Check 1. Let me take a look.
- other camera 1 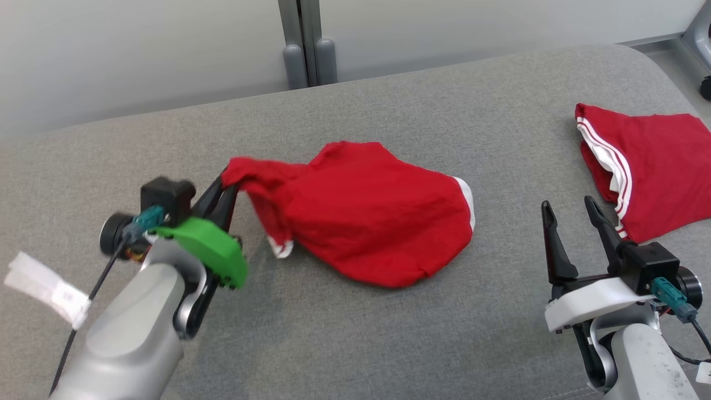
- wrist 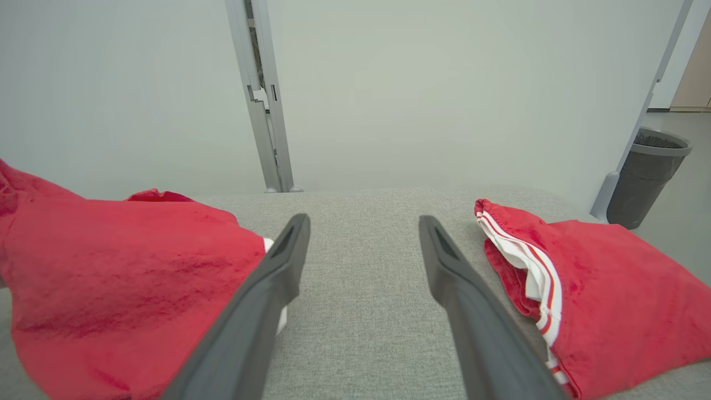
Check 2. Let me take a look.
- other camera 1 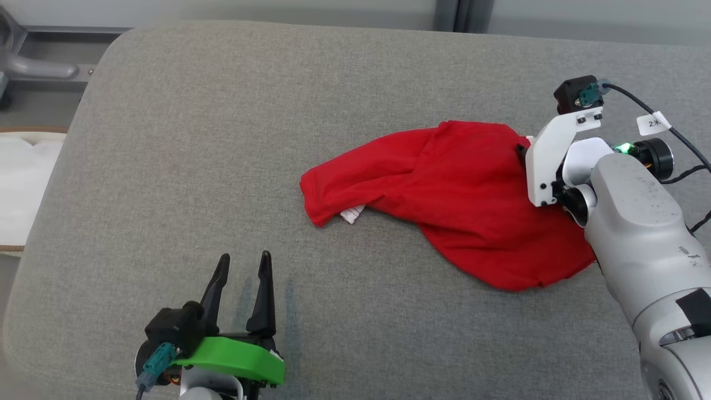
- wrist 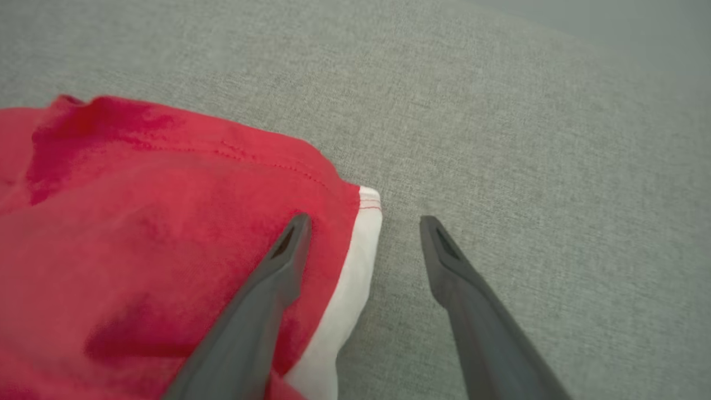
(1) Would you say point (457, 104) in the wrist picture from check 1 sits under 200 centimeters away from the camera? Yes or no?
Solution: yes
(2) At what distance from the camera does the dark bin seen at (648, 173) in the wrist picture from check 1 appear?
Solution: 80.1 centimeters
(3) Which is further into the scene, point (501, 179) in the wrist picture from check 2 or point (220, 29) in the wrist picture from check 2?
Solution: point (220, 29) in the wrist picture from check 2
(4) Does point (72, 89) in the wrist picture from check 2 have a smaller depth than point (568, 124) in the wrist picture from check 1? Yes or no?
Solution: yes
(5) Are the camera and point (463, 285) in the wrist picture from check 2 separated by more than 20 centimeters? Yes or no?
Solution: no
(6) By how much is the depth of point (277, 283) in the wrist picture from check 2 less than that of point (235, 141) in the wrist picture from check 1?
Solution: 60.9 centimeters
